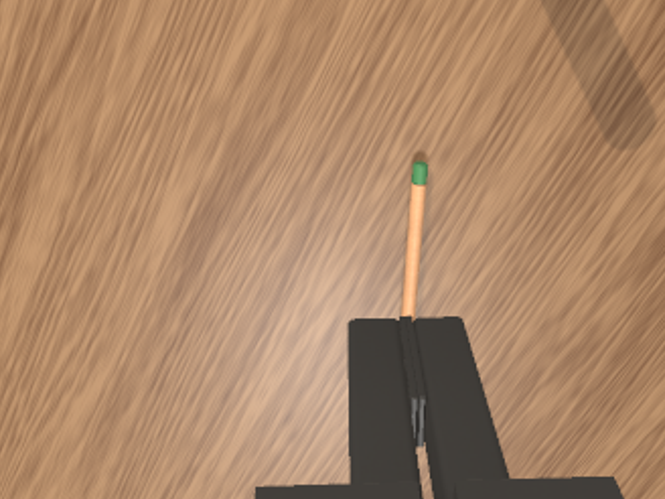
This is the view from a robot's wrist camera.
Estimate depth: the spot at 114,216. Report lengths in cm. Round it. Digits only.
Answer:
35
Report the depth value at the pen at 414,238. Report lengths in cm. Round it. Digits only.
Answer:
35
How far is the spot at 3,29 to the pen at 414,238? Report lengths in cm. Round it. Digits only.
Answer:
23
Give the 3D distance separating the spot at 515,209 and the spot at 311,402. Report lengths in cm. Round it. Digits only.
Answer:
17
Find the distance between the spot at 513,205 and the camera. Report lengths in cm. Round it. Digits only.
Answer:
35
